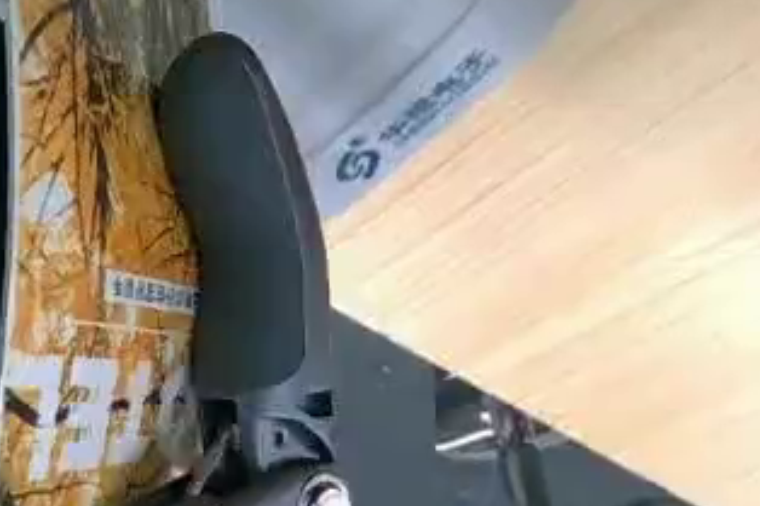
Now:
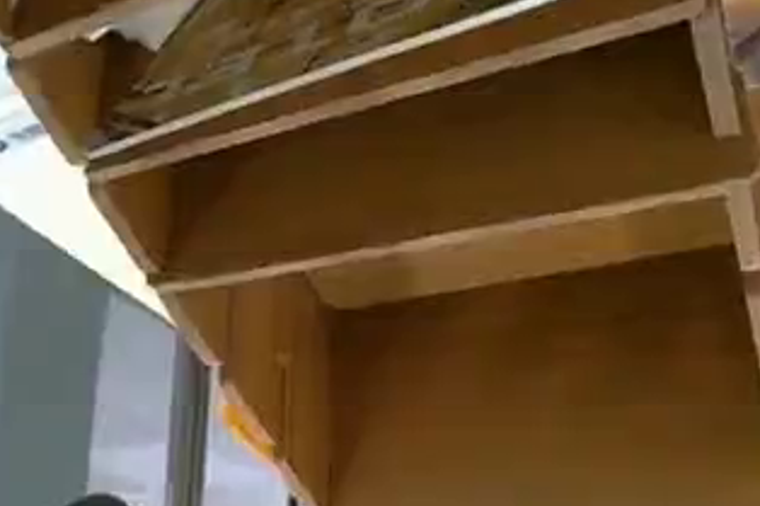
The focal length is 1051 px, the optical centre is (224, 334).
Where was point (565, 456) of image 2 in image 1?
out of view
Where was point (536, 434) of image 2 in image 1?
out of view
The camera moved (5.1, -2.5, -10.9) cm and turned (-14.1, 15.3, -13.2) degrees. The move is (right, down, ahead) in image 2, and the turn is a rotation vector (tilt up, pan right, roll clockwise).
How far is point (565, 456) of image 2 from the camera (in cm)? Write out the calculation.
Match in image 1: out of view, so can't triangulate
Estimated depth ≈ 22.3 cm
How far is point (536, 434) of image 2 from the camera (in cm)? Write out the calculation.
Match in image 1: out of view, so can't triangulate
Estimated depth ≈ 22.8 cm
